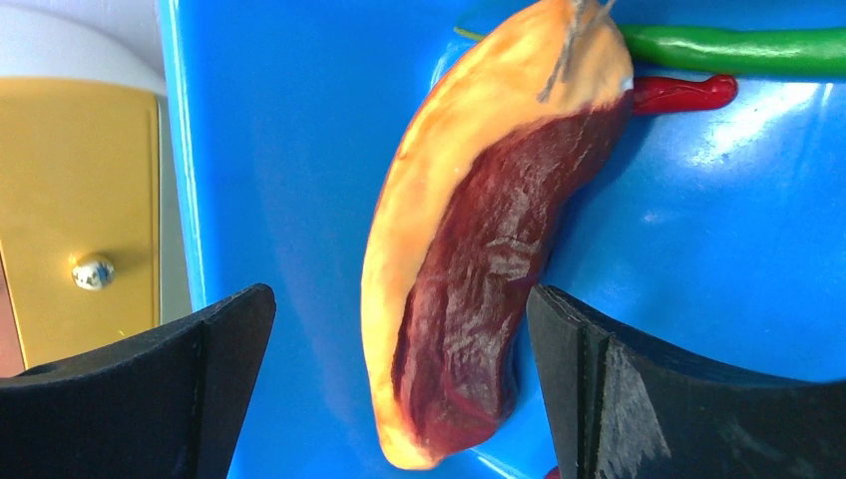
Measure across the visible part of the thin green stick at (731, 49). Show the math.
True size ≈ 1.3 cm
Endpoints: (731, 73), (732, 31)
Size in the image = √((732 - 731)² + (73 - 31)²) = 42 px
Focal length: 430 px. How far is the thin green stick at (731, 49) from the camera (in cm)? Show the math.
Depth = focal length × true size / size in the image = 430 × 1.3 / 42 = 13.3 cm
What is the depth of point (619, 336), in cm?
9.4
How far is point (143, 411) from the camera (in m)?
0.077
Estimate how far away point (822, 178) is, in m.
0.141
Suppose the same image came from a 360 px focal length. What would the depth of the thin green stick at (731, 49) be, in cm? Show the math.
Depth = focal length × true size / size in the image = 360 × 1.3 / 42 = 11.1 cm
